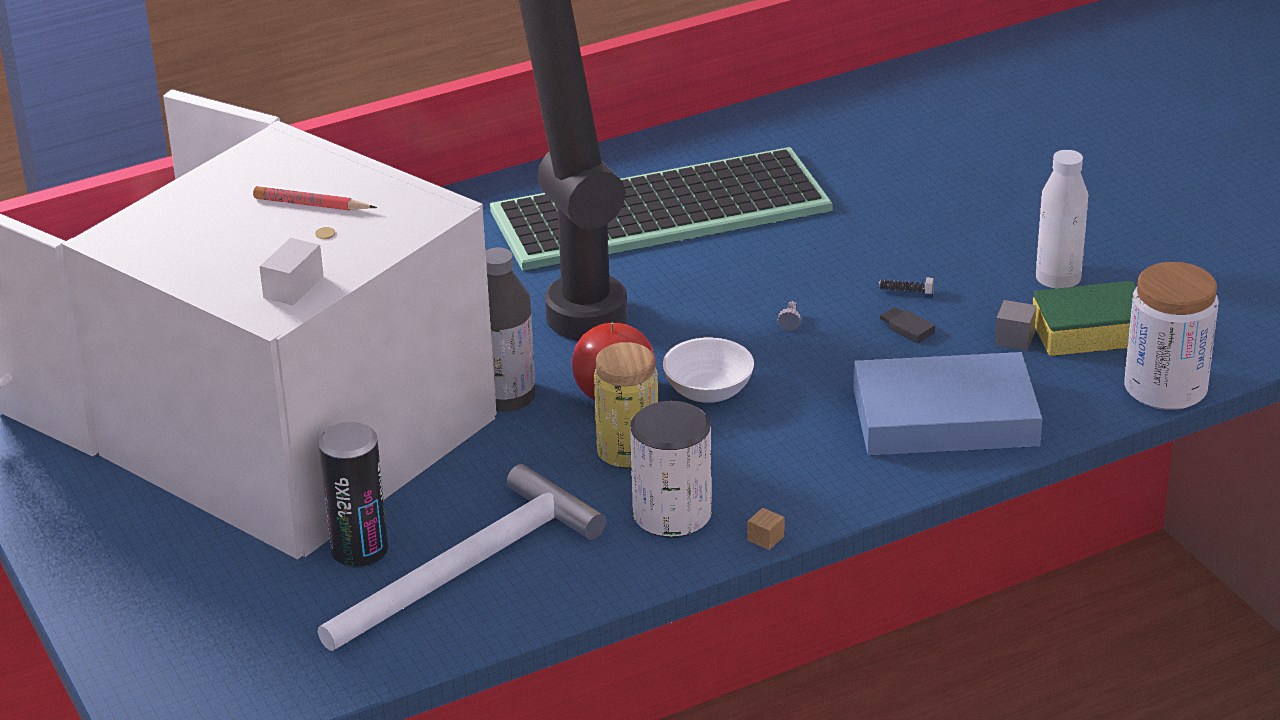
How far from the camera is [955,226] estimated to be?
287.4cm

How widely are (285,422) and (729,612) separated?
4.347 feet

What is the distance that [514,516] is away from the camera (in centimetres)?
242.9

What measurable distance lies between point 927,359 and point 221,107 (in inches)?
29.62

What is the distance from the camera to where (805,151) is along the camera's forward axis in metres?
3.015

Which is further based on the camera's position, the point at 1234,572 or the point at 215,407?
the point at 1234,572

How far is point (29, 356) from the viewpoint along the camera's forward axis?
2538mm

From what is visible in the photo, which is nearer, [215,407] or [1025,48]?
[215,407]

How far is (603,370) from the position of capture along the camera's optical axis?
2469 millimetres

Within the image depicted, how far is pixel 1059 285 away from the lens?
2.765 m

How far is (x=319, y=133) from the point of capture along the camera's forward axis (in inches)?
112.45

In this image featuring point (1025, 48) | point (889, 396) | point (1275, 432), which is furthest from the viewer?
point (1275, 432)

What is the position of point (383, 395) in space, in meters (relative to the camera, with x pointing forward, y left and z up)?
(2.438, 0.239, -0.033)

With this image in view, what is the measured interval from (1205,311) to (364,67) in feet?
9.517

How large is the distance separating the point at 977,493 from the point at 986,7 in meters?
0.928

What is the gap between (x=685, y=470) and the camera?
2391mm

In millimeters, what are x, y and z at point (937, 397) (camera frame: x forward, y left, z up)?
(2552, -291, -37)

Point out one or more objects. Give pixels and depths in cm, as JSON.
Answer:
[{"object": "bolt", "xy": [909, 286], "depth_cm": 275.6}]
